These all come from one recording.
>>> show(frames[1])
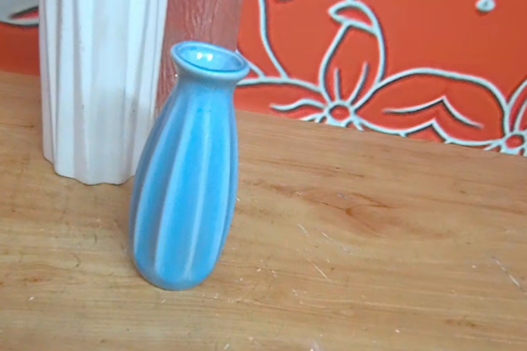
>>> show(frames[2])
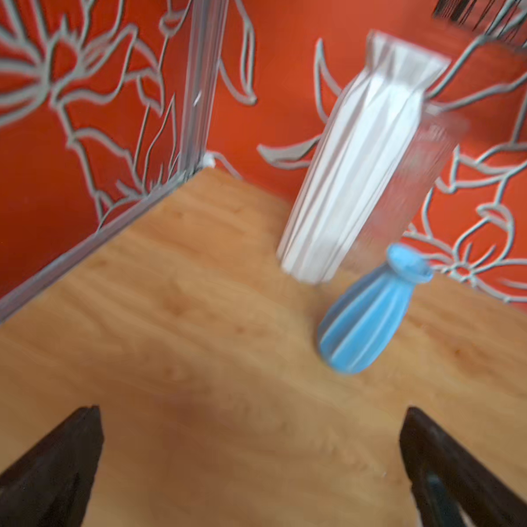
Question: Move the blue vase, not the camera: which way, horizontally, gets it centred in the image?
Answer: left

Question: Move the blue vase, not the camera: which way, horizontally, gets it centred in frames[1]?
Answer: right

